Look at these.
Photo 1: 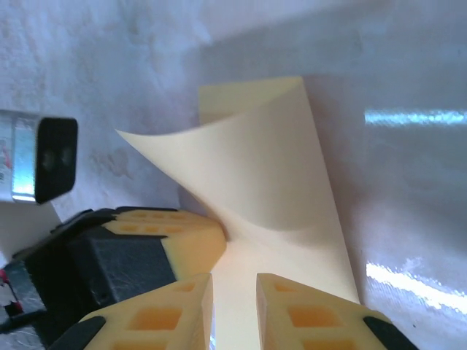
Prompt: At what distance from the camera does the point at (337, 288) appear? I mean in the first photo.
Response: 12.3 centimetres

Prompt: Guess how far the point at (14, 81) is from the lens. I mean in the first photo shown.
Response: 41.5 centimetres

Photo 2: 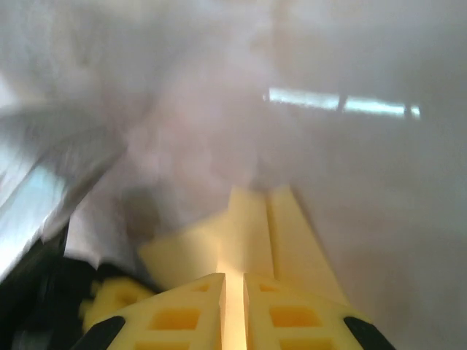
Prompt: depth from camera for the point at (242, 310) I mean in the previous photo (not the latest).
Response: 17.4 centimetres

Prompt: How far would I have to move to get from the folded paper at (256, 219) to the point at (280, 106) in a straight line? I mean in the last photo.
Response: 3.7 centimetres

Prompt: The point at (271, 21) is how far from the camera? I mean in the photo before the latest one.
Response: 11.8 centimetres

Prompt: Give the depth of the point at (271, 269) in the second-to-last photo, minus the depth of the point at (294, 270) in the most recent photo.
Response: 5.7 centimetres

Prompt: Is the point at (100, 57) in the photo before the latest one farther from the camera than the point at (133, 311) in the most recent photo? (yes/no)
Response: yes

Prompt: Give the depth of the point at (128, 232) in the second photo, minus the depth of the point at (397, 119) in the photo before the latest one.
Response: 5.1 centimetres

